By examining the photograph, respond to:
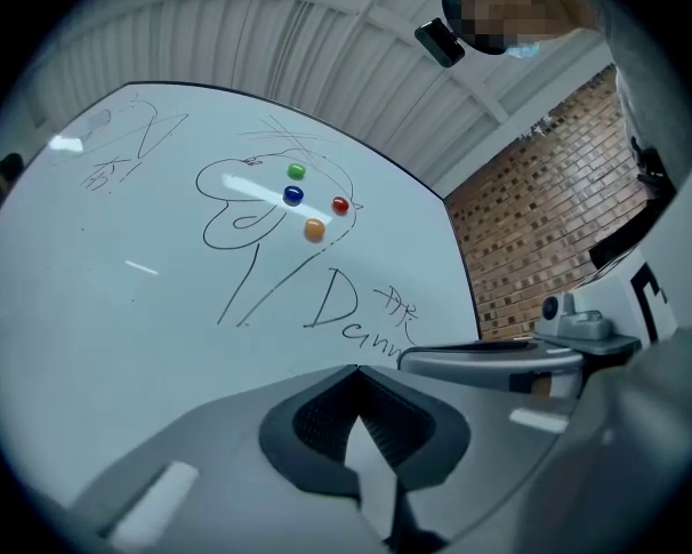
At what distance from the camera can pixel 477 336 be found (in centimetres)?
37.5

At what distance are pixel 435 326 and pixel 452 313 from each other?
0.085 metres

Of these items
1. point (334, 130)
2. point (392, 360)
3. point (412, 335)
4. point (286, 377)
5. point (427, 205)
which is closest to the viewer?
point (286, 377)

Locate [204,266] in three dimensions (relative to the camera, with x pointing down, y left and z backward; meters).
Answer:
(-0.012, 0.148, -0.153)

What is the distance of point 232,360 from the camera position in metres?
0.137

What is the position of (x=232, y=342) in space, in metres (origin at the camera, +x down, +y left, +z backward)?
(0.062, 0.110, -0.143)

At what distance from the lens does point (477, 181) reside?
104.0cm

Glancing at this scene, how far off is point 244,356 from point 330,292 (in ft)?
0.393

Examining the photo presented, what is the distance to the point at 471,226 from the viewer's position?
1079mm

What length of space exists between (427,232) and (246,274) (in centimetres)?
41.9

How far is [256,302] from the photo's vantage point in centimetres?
16.8

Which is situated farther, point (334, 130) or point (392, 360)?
point (334, 130)

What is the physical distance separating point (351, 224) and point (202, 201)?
0.216 m

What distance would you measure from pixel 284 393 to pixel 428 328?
0.285 metres

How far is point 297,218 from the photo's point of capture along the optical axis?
0.231 m

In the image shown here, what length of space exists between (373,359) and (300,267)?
5.89 inches

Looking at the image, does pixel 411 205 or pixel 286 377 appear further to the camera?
pixel 411 205

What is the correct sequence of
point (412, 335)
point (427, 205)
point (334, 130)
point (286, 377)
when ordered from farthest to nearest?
point (427, 205) → point (334, 130) → point (412, 335) → point (286, 377)

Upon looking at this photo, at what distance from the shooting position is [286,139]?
285mm

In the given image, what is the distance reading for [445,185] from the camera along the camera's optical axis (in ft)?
4.457

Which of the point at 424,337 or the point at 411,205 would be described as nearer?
the point at 424,337

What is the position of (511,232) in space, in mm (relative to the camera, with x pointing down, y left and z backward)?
(-287, -1020, -797)

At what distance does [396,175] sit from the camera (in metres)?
0.464
